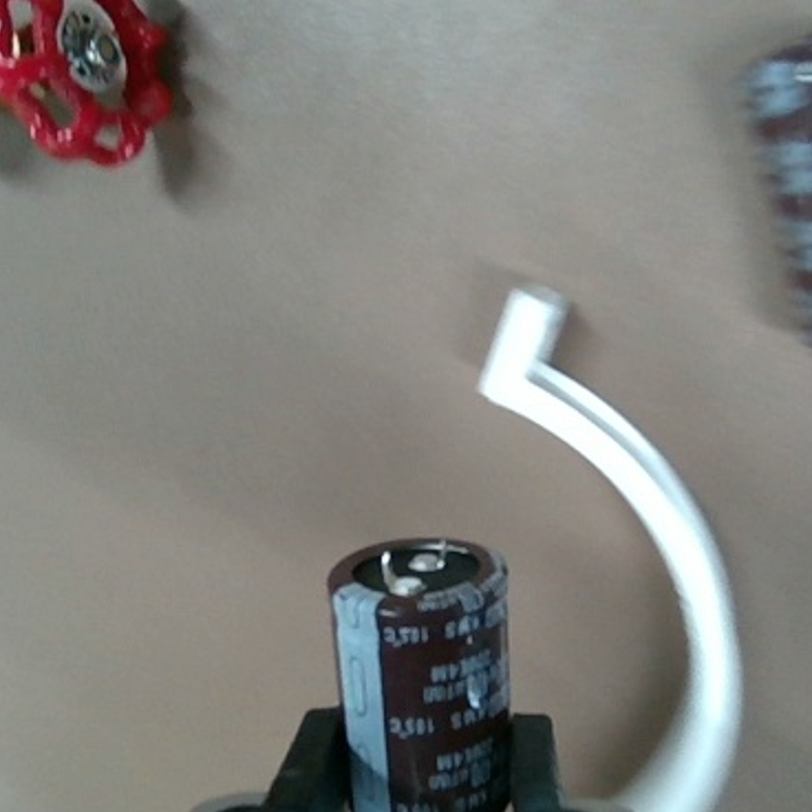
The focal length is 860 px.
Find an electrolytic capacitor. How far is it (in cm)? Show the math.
Position in the image: (422, 687)
Opposite edges: (341, 697), (509, 690)
Span in pixels = √((509 − 341)² + (697 − 690)²) = 168 px
True span ≈ 2.9 cm
Distance = focal length × true span ÷ span in pixels = 860 × 2.9 ÷ 168 = 14.8 cm
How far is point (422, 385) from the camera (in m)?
0.23
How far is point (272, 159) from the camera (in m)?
0.22
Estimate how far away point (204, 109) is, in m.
0.22
